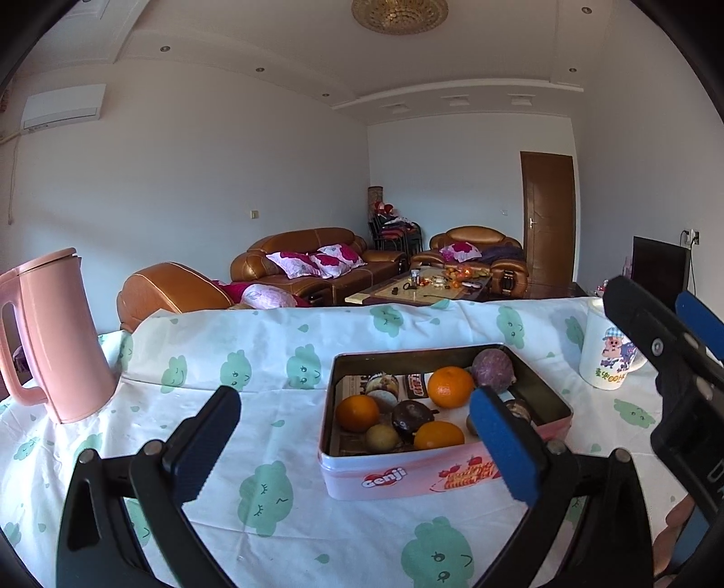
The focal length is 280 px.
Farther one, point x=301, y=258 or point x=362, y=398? Point x=301, y=258, I'd say.
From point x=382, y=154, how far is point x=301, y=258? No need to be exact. About 3.0 m apart.
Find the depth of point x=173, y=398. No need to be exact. The camera is 0.3 m from point x=173, y=398.
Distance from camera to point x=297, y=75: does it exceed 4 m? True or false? False
